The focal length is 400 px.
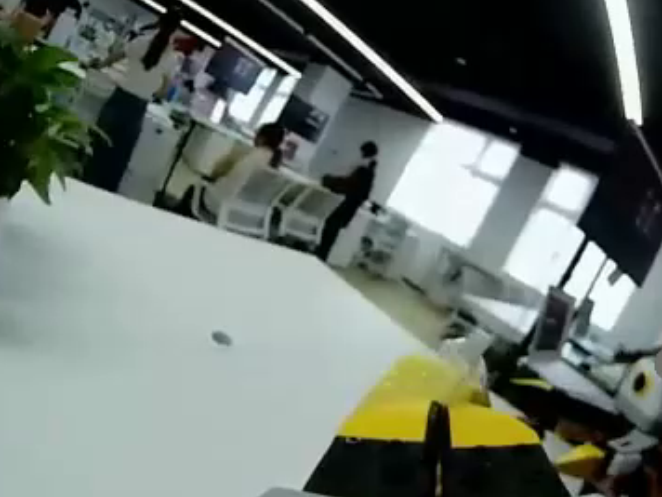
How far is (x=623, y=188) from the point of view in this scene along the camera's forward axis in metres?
0.849

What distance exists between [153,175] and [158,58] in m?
0.954

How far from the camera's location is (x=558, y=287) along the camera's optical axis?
3.462 ft

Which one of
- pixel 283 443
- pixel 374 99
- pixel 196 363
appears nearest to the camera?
pixel 283 443

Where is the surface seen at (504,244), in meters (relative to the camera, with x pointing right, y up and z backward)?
(2.067, 0.024, -4.388)

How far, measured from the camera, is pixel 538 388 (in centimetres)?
37.6

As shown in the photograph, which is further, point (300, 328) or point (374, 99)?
point (374, 99)

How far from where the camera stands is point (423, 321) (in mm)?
3653

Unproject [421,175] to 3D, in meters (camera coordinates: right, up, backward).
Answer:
(1.261, 1.022, -5.387)

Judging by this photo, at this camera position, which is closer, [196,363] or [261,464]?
[261,464]

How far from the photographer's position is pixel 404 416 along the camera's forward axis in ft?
0.313

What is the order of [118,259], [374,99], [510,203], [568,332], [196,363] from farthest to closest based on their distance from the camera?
[374,99]
[510,203]
[568,332]
[118,259]
[196,363]

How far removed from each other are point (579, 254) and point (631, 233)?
0.185 meters

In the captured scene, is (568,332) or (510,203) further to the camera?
(510,203)

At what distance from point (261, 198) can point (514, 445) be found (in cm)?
264.2

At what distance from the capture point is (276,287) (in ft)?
3.285

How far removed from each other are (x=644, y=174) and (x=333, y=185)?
272.0 centimetres

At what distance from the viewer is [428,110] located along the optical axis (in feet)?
16.922

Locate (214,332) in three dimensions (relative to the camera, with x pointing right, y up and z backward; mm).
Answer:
(-209, -146, -663)

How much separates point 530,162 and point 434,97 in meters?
1.549

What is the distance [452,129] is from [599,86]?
284.0 cm

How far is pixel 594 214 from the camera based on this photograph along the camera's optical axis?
843 millimetres

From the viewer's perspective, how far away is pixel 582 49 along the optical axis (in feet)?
7.239
